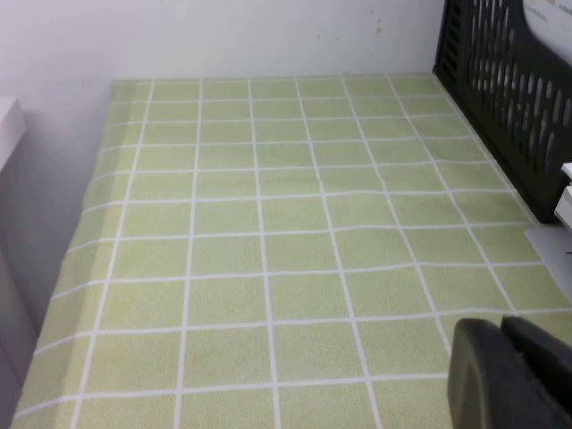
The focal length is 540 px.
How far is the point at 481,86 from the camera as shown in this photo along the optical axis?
0.503 m

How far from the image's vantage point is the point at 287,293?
34.1cm

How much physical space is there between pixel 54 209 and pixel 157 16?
27.1 centimetres

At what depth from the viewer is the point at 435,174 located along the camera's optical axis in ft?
1.481

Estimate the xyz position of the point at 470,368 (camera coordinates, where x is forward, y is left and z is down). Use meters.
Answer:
(0.101, -0.034, 0.028)

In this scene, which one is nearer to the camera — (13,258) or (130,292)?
(130,292)

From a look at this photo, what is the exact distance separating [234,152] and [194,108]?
0.092m

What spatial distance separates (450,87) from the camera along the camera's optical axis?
570 mm

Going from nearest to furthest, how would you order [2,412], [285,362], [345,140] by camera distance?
1. [285,362]
2. [345,140]
3. [2,412]

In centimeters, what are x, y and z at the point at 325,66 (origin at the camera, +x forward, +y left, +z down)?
(59.9, -4.2, -16.9)

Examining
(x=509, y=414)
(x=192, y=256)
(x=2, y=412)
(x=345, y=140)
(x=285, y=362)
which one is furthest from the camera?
(x=2, y=412)

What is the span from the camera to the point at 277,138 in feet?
1.626

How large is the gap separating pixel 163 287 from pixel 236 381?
86mm

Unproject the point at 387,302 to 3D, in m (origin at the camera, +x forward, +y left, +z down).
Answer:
(0.336, -0.061, 0.051)

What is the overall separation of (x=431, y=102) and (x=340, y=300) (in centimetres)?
29.8

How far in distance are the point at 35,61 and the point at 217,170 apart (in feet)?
0.819

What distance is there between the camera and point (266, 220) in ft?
1.311

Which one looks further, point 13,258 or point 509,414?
point 13,258

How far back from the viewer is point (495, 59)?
474mm

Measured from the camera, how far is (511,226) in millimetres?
398

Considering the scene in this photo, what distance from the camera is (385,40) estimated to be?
588mm

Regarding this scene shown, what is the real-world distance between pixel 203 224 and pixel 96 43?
0.273m

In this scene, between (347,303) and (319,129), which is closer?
(347,303)
